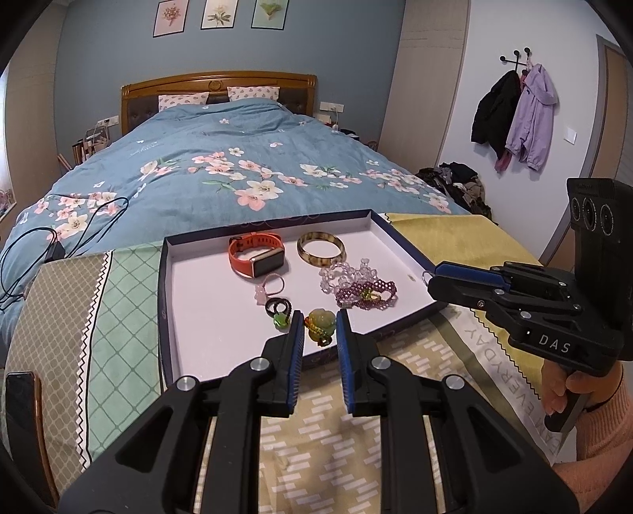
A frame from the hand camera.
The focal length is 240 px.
[request] Measured from the camera, what are the coordinates of the orange watch along x forward, y right, z down? Please use metres.
[reply] (0.257, -0.058, 0.008)
